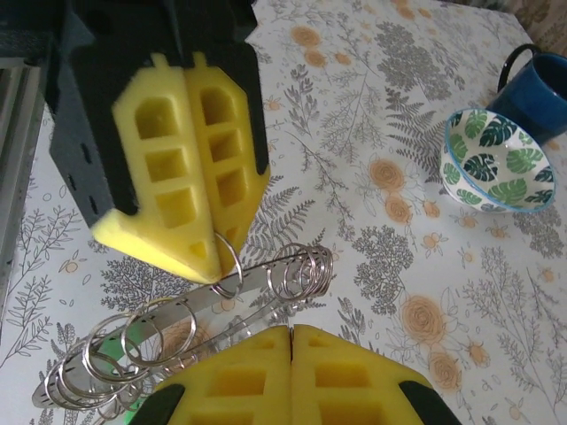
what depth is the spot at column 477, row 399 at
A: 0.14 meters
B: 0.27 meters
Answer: B: 0.27 meters
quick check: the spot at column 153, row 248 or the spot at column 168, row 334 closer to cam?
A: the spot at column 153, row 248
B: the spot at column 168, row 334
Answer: A: the spot at column 153, row 248
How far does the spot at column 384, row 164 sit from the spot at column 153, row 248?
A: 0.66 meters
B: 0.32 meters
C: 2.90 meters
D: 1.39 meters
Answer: B: 0.32 meters
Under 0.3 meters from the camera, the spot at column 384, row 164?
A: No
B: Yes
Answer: A: No
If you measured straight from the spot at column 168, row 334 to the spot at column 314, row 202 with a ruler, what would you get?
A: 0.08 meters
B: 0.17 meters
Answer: B: 0.17 meters
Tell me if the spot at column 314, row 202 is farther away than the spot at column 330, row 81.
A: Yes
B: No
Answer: B: No
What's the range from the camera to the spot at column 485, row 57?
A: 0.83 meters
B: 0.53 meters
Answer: B: 0.53 meters
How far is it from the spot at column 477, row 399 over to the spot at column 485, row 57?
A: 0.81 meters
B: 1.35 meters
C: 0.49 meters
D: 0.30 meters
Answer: C: 0.49 meters
